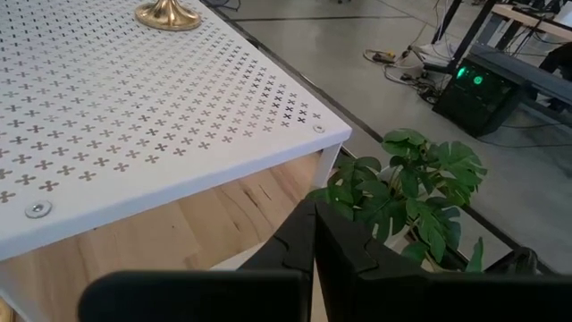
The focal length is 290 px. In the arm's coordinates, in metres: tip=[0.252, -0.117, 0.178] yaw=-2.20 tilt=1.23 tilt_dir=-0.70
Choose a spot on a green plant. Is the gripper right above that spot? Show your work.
Green plant: pixel (412, 200)
Going straight down, the gripper lands at: (295, 261)
Gap right in the picture ≈ 0.123 m
Gap up in the picture ≈ 0.108 m
Picture right, in the arm's axes = (cos(yaw), sin(yaw)) = (cos(-2.20), sin(-2.20)) = (-0.589, -0.808)
Picture up, in the arm's axes = (-sin(yaw), cos(yaw)) = (0.808, -0.589)
Move = gap right × picture right + gap up × picture up = 0.123 × (-0.589, -0.808) + 0.108 × (0.808, -0.589) = (0.015, -0.163) m
Target = tip + move = (0.252, -0.117) + (0.015, -0.163) = (0.267, -0.280) m
Length of the move = √(0.015² + (-0.163)²) = 0.164 m
Lined up (within 0.02 m)? 0.164 ≥ 0.02, so no
